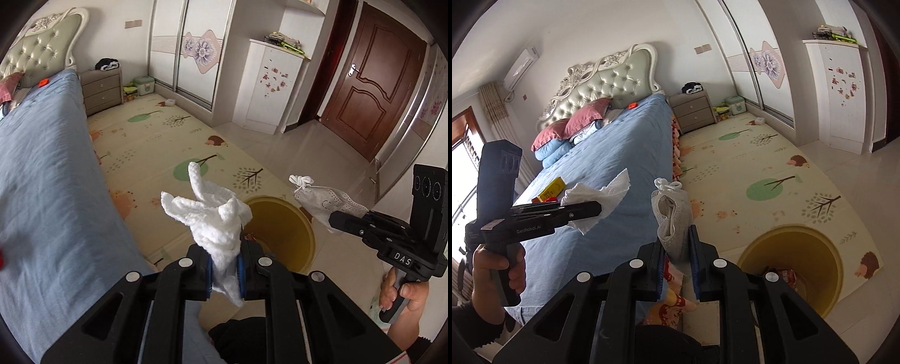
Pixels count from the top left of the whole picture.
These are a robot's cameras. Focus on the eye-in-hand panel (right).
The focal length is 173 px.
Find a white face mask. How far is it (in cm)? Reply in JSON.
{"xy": [673, 218], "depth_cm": 11.0}
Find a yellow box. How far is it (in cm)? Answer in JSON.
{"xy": [553, 189], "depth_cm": 51.8}
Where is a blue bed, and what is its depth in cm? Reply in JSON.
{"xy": [609, 168], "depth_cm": 49.5}
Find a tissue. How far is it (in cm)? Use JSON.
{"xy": [601, 196], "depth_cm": 19.0}
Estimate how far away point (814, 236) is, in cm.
31.5
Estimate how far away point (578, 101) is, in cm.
182.4
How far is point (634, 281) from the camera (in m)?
0.069
